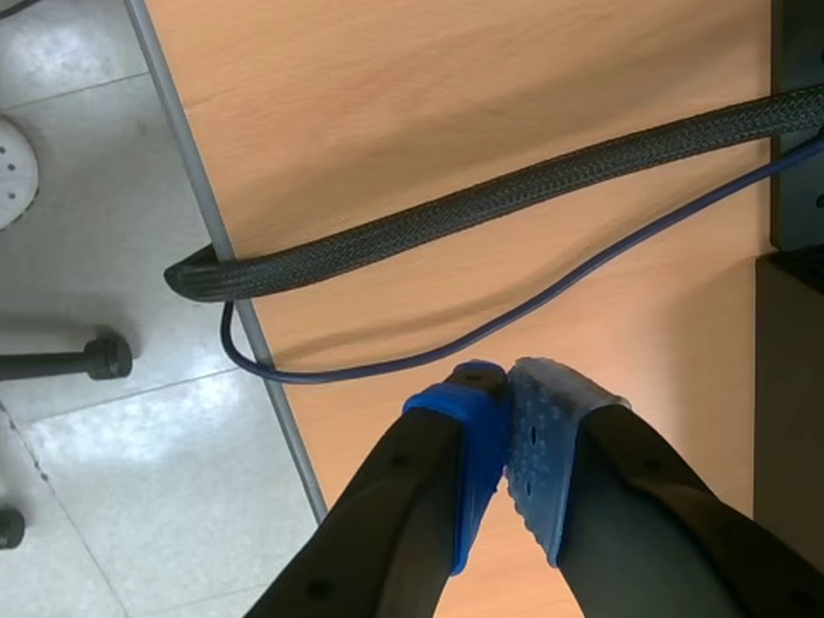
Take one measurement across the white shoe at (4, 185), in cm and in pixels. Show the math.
Actual size ≈ 13.5 cm
Endpoints: (3, 118), (5, 227)
Apparent size = √((5 - 3)² + (227 - 118)²) = 109 px
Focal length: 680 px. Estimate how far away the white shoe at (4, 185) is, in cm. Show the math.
Depth = focal length · actual size / apparent size = 680 · 13.5 / 109 = 84.2 cm
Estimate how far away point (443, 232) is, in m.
0.262
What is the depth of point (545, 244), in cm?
29.5
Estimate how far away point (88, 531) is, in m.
1.113
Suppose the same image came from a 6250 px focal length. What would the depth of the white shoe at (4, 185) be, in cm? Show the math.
Depth = focal length · actual size / apparent size = 6250 · 13.5 / 109 = 774.1 cm
